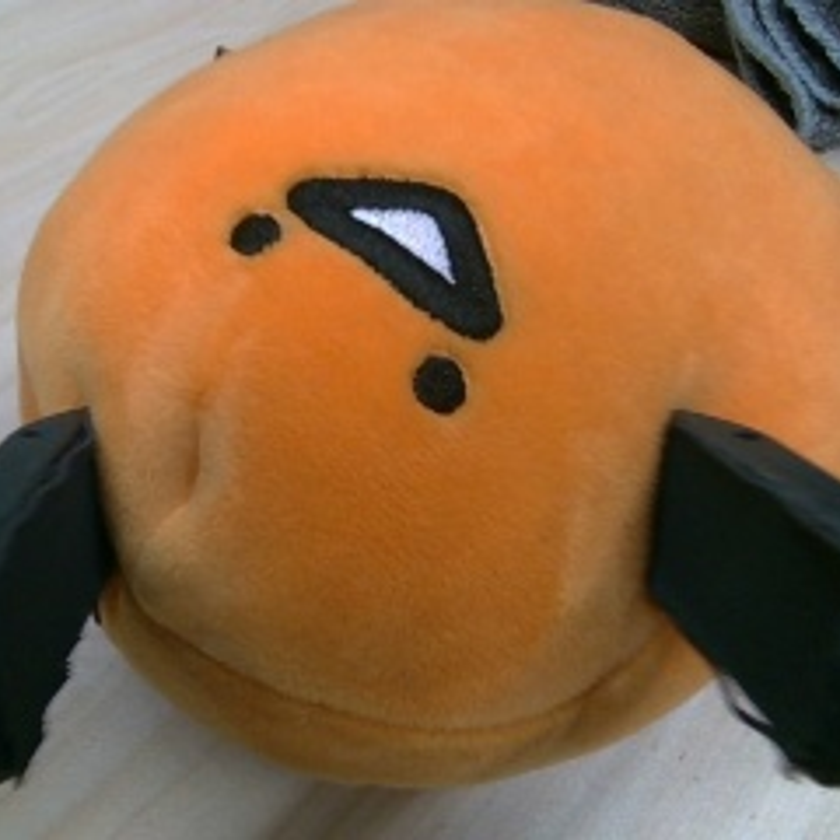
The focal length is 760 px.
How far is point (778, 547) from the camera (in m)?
0.068
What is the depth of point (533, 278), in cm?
8.0
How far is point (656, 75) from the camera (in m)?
0.092
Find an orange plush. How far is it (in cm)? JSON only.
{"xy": [456, 236], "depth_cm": 8.0}
